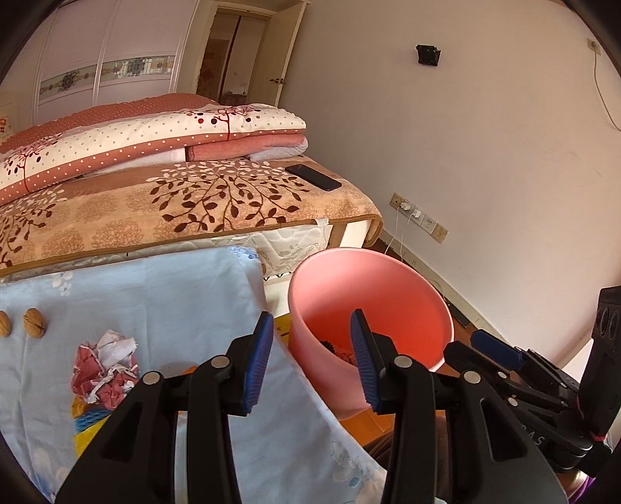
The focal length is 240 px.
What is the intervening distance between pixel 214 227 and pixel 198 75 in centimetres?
300.4

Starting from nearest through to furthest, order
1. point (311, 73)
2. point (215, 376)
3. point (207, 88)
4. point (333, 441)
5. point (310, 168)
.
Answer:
point (215, 376), point (333, 441), point (310, 168), point (311, 73), point (207, 88)

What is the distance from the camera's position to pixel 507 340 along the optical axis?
910 mm

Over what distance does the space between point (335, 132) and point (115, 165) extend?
165.0 cm

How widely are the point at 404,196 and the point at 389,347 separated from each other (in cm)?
143.0

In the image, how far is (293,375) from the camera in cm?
20.8

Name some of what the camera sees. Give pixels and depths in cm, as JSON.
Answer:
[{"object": "black phone", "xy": [313, 176], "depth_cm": 62.2}, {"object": "pink bin", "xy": [389, 294], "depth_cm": 37.4}, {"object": "light blue tablecloth", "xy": [156, 294], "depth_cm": 24.6}, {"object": "bed", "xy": [186, 200], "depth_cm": 40.7}]

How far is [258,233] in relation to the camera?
1.636ft

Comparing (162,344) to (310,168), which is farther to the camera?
(310,168)

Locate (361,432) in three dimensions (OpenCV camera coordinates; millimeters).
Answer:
(149, 530, 559)

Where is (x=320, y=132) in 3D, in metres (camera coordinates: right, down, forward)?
(0.080, -1.056, 1.853)

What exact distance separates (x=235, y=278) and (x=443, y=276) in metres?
1.266

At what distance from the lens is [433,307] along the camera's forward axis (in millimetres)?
313

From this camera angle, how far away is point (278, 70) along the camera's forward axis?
80.62 inches

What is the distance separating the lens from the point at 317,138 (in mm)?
1905

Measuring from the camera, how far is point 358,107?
4.845 ft

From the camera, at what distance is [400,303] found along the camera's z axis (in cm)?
36.2

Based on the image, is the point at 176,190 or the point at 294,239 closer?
the point at 176,190
